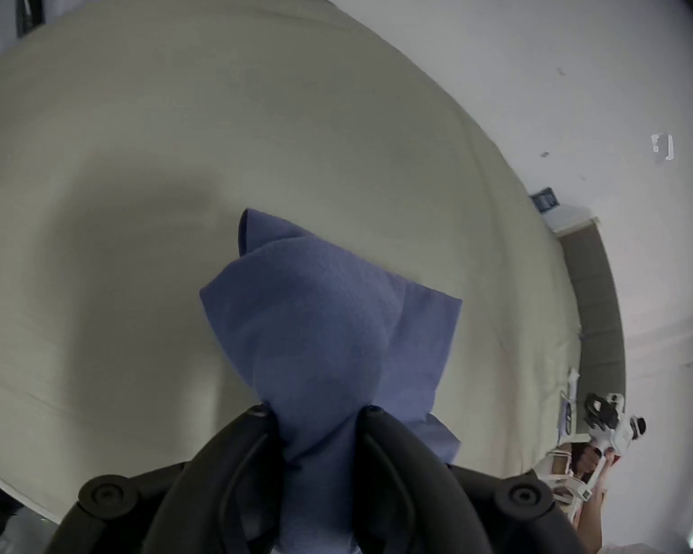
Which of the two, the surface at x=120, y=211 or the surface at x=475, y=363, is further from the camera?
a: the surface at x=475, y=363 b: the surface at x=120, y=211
a
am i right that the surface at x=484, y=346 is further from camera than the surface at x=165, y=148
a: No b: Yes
b
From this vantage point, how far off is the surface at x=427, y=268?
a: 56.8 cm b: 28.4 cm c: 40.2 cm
b
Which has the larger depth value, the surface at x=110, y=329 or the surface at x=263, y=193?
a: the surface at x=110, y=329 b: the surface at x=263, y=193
b
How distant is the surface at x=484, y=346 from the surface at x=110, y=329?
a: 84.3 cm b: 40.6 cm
b
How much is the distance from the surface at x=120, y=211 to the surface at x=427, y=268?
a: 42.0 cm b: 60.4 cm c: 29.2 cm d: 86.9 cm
c
